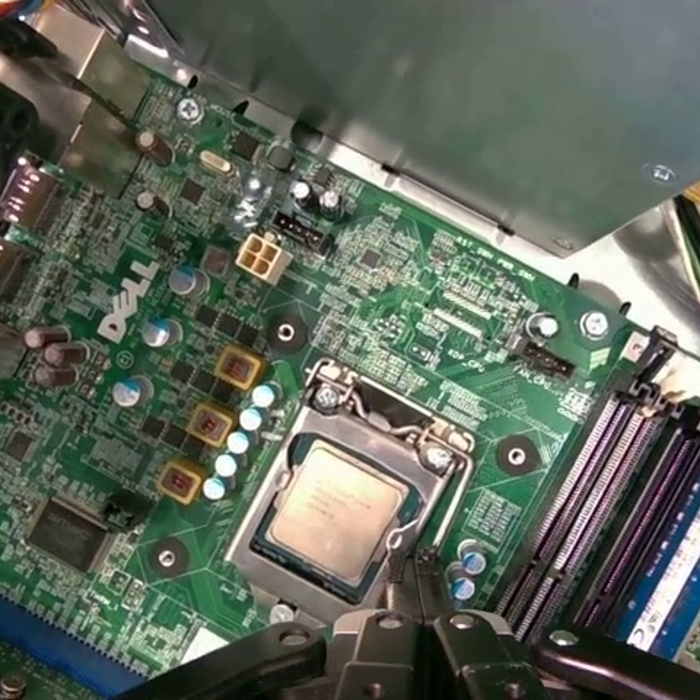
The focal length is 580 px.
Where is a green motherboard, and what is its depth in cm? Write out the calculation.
Position in the image: (388, 292)
Opposite edges: (127, 665), (375, 187)
Size in pixels = sqrt((375 - 127)^2 + (665 - 187)^2) = 539 px
Real size ≈ 15.9 cm
Depth = focal length * real size / size in pixels = 580 * 15.9 / 539 = 17.1 cm
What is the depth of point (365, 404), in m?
0.16
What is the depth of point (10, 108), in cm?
11.0
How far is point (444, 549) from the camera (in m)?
0.17
